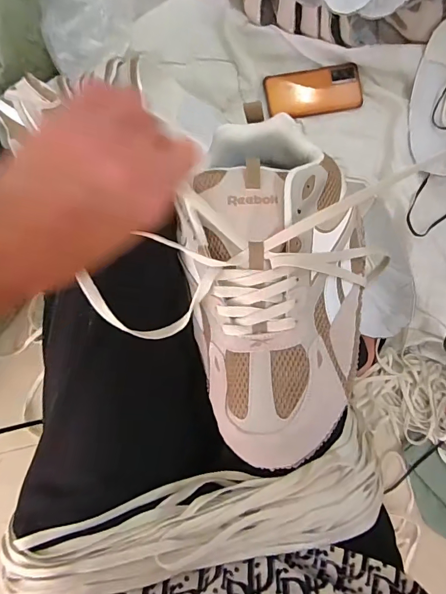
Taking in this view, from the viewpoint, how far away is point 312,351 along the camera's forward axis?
29.7cm

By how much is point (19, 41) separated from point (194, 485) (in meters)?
0.641

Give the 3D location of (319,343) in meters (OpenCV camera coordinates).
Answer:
(0.076, 0.035, 0.300)

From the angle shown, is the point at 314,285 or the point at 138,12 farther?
the point at 138,12

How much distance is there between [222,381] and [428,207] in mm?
527

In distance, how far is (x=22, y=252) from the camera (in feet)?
0.617

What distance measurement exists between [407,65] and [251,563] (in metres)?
0.724

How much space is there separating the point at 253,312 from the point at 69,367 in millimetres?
143

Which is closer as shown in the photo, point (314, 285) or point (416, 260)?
point (314, 285)

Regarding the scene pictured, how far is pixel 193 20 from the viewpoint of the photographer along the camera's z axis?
2.133 ft

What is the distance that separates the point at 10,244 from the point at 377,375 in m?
0.576

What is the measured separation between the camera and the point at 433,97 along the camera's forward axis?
0.622m

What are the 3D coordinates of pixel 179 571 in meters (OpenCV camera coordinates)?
(-0.029, 0.203, 0.308)

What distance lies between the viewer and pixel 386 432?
669 mm

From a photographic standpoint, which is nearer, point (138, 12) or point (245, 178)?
point (245, 178)

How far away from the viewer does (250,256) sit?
0.964 feet

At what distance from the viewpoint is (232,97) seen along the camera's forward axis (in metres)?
0.673

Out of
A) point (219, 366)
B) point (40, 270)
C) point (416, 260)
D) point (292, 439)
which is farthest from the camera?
point (416, 260)

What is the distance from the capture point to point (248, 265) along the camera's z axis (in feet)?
0.969

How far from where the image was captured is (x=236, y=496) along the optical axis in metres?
0.318

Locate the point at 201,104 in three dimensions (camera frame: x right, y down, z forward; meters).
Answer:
(-0.032, -0.329, 0.676)

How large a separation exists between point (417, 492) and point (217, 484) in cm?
50.3

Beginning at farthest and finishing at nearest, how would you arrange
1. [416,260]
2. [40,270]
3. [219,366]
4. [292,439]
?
[416,260] → [219,366] → [292,439] → [40,270]
